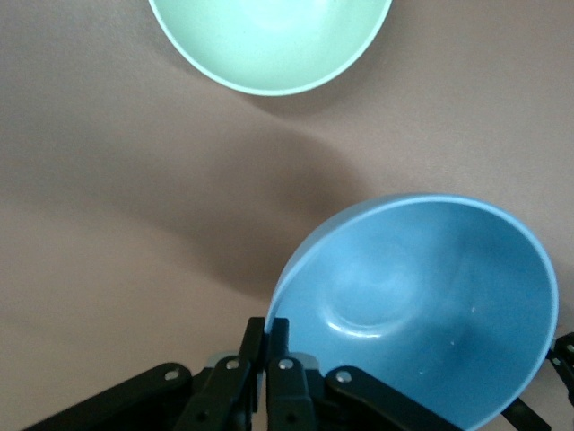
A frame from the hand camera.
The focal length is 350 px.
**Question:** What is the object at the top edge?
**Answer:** The object at the top edge is a bowl.

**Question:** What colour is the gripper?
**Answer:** The gripper is black.

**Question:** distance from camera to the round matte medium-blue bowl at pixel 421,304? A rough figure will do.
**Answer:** From where the picture was taken, the round matte medium-blue bowl at pixel 421,304 is about 198 mm away.

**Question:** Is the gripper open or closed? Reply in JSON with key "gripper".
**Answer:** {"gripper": "closed"}

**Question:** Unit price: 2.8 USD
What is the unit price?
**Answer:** The unit price is 2.8 USD.

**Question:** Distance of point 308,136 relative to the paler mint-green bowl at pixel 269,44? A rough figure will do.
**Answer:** The paler mint-green bowl at pixel 269,44 and point 308,136 are 66 mm apart.

